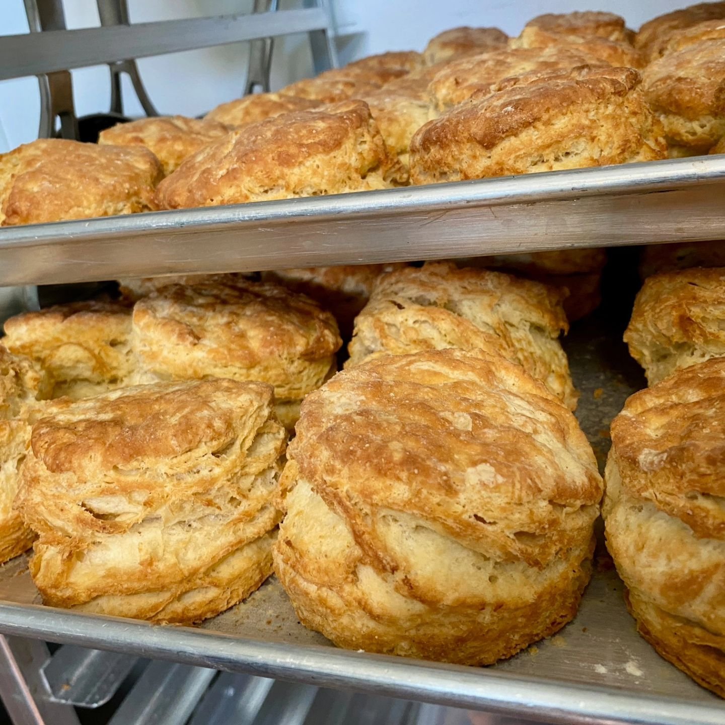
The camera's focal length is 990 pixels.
The nearer to the camera, of the biscuit top crust at (447, 446) and pixel (684, 123), is the biscuit top crust at (447, 446).
The biscuit at (436, 509) lies at roughly 23.5cm from the camera.
The camera is separated from pixel (84, 163) by 34.9cm.
Comparing how far pixel (521, 500) and pixel (220, 522) are from the camera, the nearer is pixel (521, 500).
The actual distance between the biscuit at (436, 509) and the biscuit top crust at (447, 446) is close to 1.9cm.
In the real scene, pixel (220, 522) and pixel (84, 163) are separated by 14.6cm, point to point.
